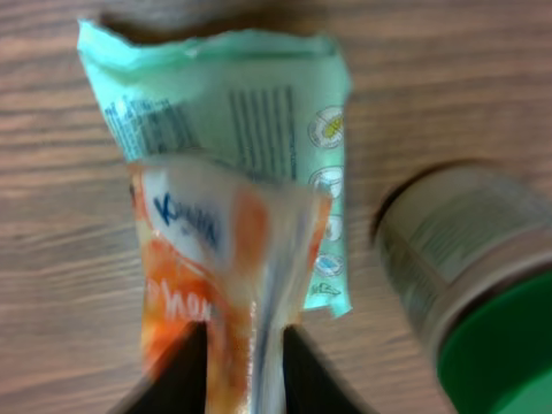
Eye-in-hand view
the pale green Kleenex pack near column 237, row 93 distance (gripper tips): 65 mm
